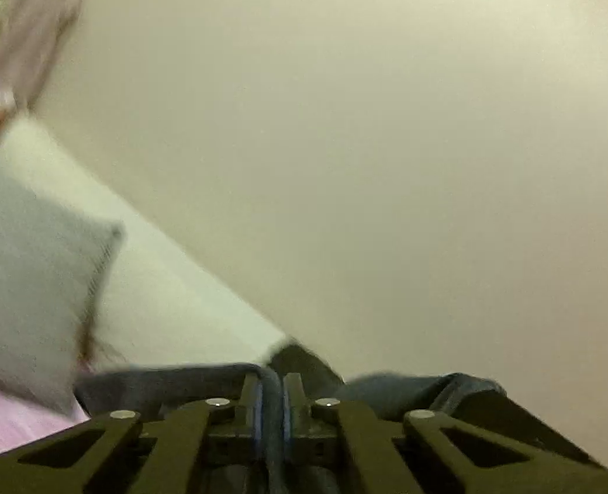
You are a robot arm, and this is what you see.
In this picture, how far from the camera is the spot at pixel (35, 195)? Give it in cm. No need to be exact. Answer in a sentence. From the viewpoint of this photo, the spot at pixel (35, 195) is 69 cm away.
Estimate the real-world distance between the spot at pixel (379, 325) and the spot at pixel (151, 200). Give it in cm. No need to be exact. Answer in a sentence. The spot at pixel (151, 200) lies at a distance from the spot at pixel (379, 325) of about 59 cm.
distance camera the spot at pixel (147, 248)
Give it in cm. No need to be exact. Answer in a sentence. From where the picture was taken, the spot at pixel (147, 248) is about 85 cm away.
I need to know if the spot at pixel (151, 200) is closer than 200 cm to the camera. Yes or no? yes
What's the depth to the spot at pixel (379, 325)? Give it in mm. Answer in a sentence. In camera coordinates, the spot at pixel (379, 325) has a depth of 839 mm.
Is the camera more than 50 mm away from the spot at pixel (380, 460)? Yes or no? yes
